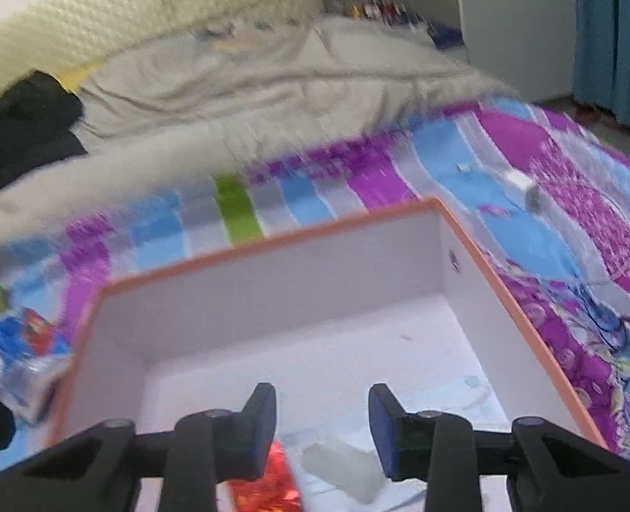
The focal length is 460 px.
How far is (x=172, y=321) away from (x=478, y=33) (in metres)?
1.809

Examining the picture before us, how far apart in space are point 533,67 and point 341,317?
1970mm

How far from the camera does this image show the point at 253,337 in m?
0.469

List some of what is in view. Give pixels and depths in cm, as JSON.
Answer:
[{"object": "beige duvet", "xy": [264, 69], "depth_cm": 98.0}]

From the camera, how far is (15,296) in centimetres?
62.5

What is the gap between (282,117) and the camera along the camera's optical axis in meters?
0.797

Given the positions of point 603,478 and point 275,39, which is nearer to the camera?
point 603,478

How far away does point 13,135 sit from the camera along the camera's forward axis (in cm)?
92.8

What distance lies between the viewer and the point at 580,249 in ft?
1.471

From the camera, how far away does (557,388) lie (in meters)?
0.227

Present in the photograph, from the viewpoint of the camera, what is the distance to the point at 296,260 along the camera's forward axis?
425mm

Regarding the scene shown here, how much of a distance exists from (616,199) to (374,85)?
1.541ft

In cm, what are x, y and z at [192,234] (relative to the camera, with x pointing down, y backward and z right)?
(-3.3, -65.5, -17.8)

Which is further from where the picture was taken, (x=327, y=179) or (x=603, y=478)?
(x=327, y=179)

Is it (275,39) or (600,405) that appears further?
(275,39)

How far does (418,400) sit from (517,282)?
0.151 m

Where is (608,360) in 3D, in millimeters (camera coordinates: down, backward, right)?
(78, -301, 231)

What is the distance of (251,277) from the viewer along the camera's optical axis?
430 mm
